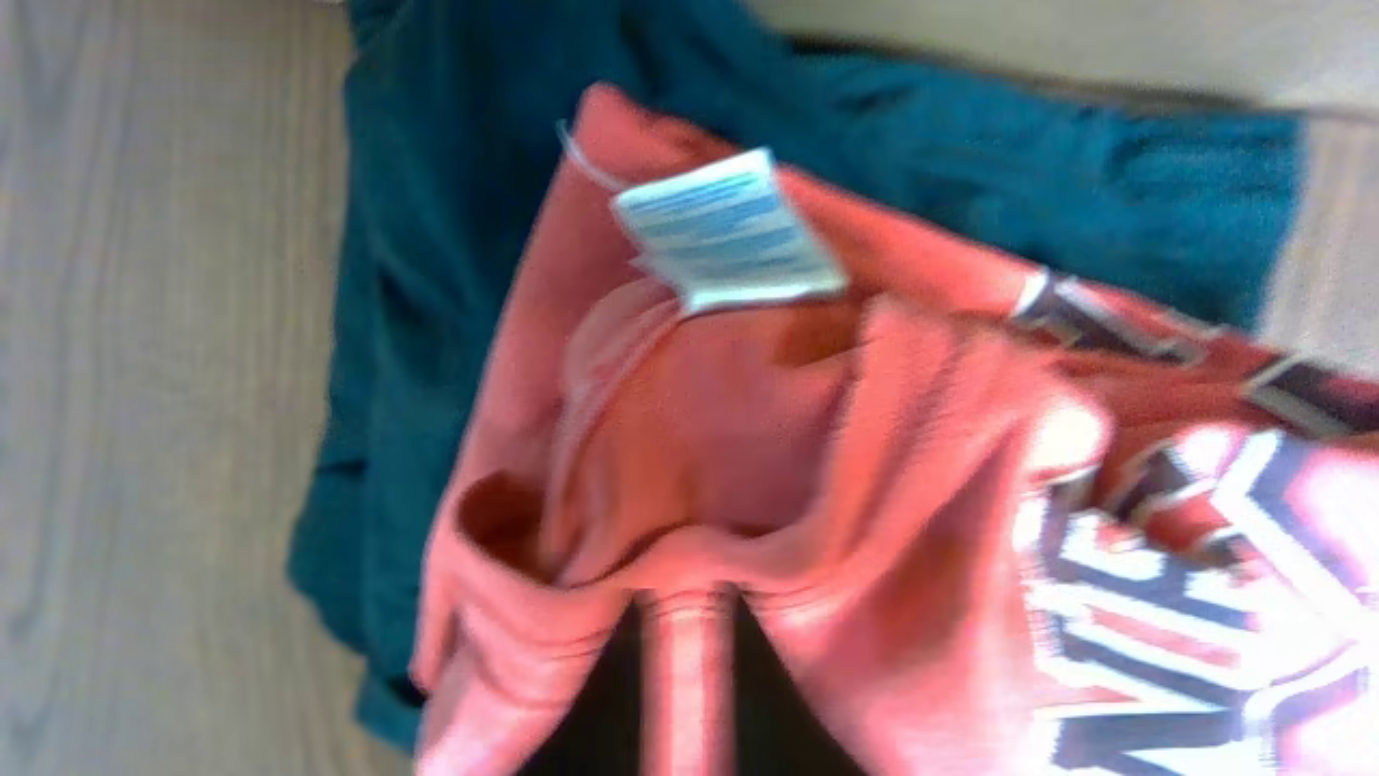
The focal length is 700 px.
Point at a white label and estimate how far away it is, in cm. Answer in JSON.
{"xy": [735, 251], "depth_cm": 14.5}
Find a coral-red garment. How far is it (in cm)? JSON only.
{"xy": [964, 455], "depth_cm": 12.6}
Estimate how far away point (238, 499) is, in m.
0.36
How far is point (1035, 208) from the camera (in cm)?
18.1
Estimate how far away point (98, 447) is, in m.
0.39
